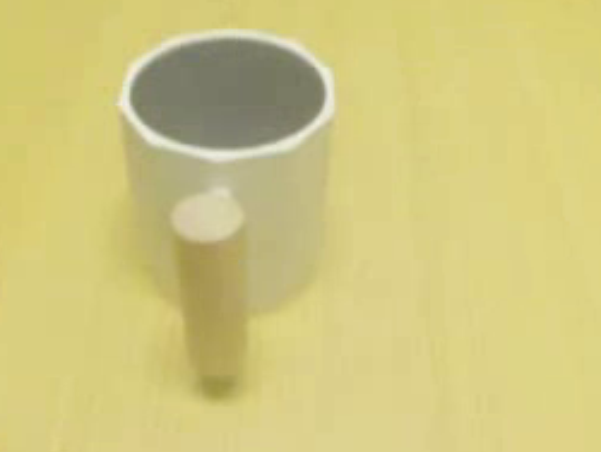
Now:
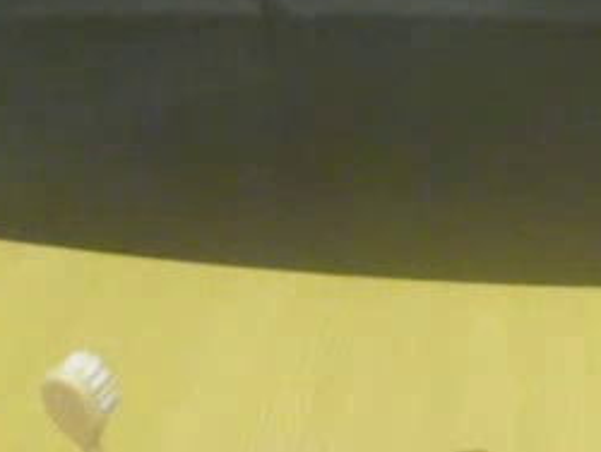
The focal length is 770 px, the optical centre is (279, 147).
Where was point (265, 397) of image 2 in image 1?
[186, 15]
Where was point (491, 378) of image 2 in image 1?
[367, 0]
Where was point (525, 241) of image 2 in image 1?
out of view
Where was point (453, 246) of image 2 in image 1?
out of view
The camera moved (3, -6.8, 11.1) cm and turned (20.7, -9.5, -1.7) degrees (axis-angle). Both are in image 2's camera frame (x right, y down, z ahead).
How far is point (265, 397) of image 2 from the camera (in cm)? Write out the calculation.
In image 1: (186, 15)
Lens distortion: too large to triangulate
Depth ≈ 39.2 cm
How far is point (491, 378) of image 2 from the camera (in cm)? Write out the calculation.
In image 1: (367, 0)
Lens distortion: too large to triangulate
Depth ≈ 39.3 cm
